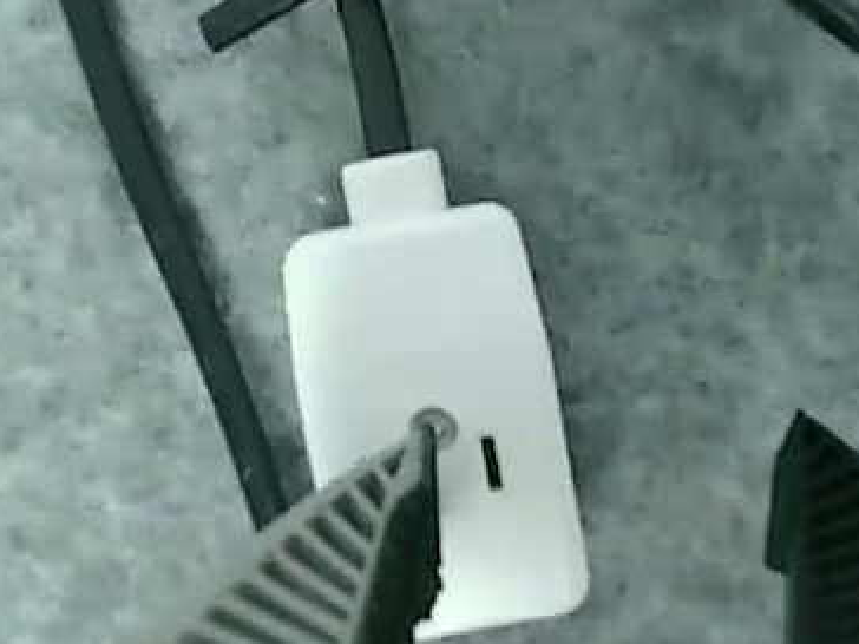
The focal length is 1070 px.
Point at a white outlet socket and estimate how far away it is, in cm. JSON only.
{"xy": [418, 347], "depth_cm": 12.8}
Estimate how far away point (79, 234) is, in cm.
14.1
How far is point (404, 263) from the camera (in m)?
0.127
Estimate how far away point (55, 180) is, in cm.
14.0
